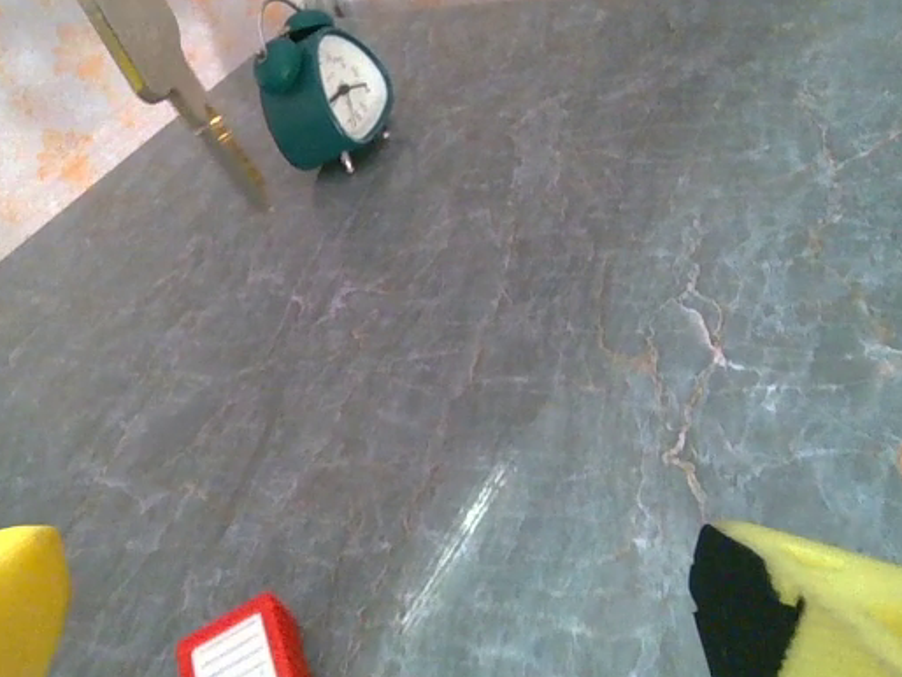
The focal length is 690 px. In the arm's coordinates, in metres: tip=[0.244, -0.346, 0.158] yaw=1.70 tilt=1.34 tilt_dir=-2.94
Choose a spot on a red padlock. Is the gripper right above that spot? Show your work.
Red padlock: pixel (239, 676)
Spot straight below the gripper: below the picture
Error right in the picture: about -0.091 m
Error up in the picture: about 0.045 m
Picture right, in the arm's axes = (cos(yaw), sin(yaw)) = (cos(1.70), sin(1.70)) = (-0.129, 0.992)
Picture up, in the arm's axes = (-sin(yaw), cos(yaw)) = (-0.992, -0.129)
Move = error right * picture right + error up * picture up = -0.091 * (-0.129, 0.992) + 0.045 * (-0.992, -0.129) = (-0.033, -0.096) m
New position = tip + move = (0.244, -0.346) + (-0.033, -0.096) = (0.211, -0.442) m
Distance to move = sqrt((-0.033)^2 + (-0.096)^2) = 0.102 m
Lined up (within 0.02 m)? 0.102 >= 0.02, so no
